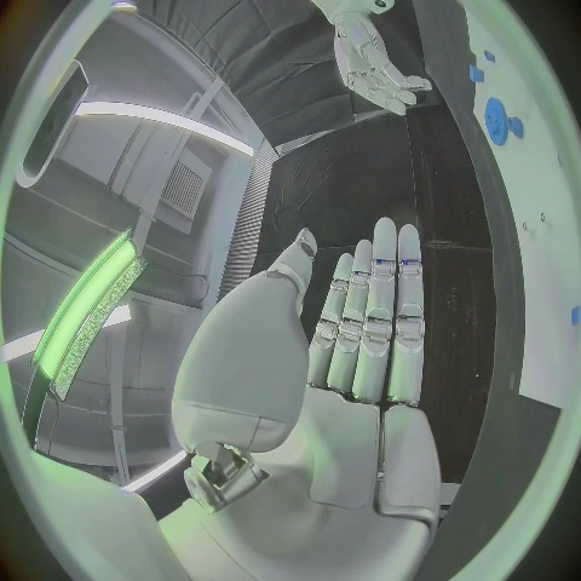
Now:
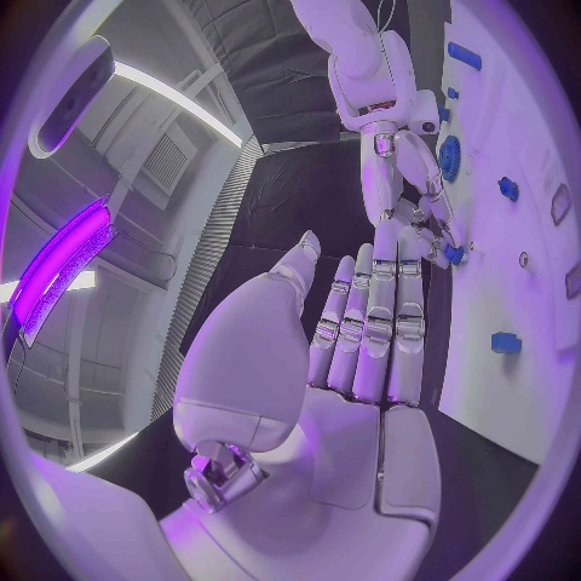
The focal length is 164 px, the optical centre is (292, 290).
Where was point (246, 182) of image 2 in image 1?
[265, 188]
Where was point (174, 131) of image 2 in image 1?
[186, 156]
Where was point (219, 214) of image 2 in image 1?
[244, 226]
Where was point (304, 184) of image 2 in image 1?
[326, 176]
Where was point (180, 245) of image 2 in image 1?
[210, 263]
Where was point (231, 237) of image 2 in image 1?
[260, 246]
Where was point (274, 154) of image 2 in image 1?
[289, 153]
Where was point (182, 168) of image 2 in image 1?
[200, 190]
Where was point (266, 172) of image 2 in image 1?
[285, 173]
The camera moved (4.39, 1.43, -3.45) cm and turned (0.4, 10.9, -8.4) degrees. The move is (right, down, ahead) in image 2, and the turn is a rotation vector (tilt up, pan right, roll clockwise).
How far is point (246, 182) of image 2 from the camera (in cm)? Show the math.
Same point in image 1: (265, 188)
Lens distortion: too large to triangulate
Depth by eye ~ 148.8 cm
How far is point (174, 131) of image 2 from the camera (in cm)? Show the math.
Same point in image 1: (186, 156)
Lens distortion: too large to triangulate
Depth by eye ~ 148.5 cm
